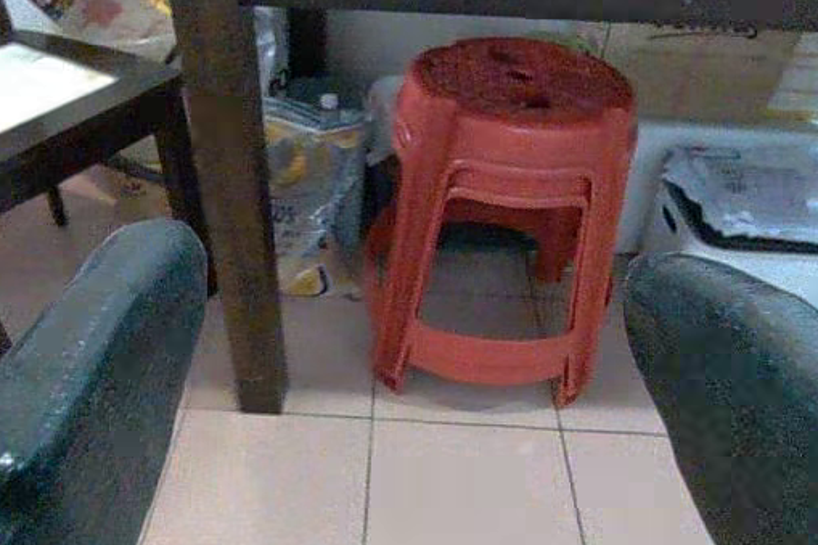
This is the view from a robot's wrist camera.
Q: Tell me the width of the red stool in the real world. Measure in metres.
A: 0.281 m
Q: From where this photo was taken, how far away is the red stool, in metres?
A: 0.725 m
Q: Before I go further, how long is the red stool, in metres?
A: 0.474 m
